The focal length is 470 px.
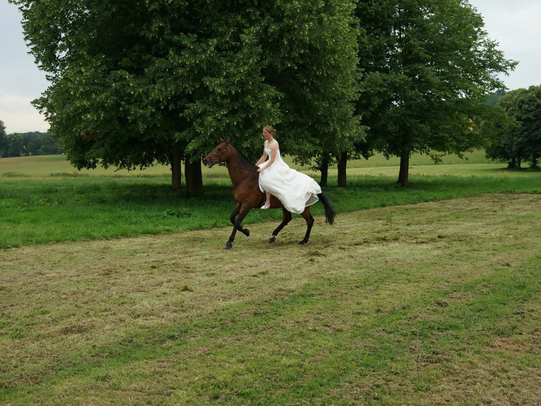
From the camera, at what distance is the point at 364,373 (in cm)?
439

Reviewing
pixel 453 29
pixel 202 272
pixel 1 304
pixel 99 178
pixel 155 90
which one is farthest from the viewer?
pixel 99 178

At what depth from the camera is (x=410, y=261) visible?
9267 millimetres

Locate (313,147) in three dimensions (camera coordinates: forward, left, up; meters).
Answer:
(19.08, -1.76, 2.27)

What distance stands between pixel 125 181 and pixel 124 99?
2021cm

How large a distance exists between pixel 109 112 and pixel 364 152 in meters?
17.2

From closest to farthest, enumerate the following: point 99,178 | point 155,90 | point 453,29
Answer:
1. point 155,90
2. point 453,29
3. point 99,178

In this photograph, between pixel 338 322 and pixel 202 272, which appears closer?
pixel 338 322

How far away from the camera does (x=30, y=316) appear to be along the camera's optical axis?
6.22m

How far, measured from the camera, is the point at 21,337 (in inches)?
216

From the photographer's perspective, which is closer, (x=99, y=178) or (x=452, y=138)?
(x=452, y=138)

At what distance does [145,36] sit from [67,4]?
2980 millimetres

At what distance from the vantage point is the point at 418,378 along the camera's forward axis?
430 cm

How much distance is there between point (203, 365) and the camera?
4.63 metres

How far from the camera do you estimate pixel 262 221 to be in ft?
52.4

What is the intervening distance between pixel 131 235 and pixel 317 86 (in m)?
10.8

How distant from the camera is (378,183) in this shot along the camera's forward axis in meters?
31.8

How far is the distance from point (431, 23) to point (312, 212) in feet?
51.2

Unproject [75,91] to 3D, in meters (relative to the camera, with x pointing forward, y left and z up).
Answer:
(16.60, 6.94, 3.95)

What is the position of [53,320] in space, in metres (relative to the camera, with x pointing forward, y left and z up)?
(6.04, 2.84, -1.53)

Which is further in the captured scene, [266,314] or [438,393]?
[266,314]

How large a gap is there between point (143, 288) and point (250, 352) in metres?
3.24

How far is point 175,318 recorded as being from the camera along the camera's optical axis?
6.04 meters
